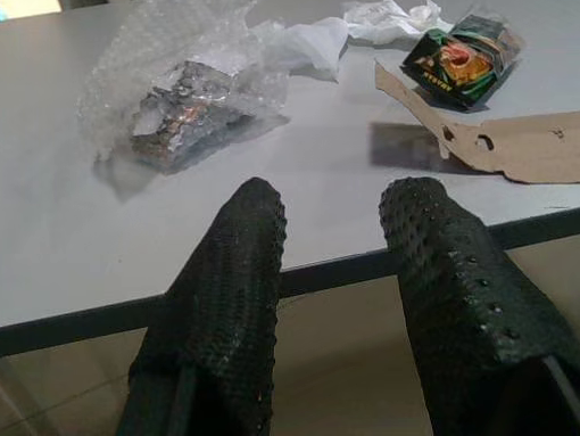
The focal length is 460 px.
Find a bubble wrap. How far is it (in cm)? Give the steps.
Position in the image: (183, 71)
Opposite edges: (122, 25), (286, 93)
Size in pixels = sqrt((286 - 122)^2 + (93 - 25)^2) = 178 px
True size: about 10.2 cm
Depth = focal length * true size / size in pixels = 460 * 10.2 / 178 = 26.4 cm
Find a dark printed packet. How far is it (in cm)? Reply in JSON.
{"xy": [461, 65], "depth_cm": 26.9}
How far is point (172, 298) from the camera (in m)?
0.066
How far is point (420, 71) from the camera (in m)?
0.279
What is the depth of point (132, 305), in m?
0.180
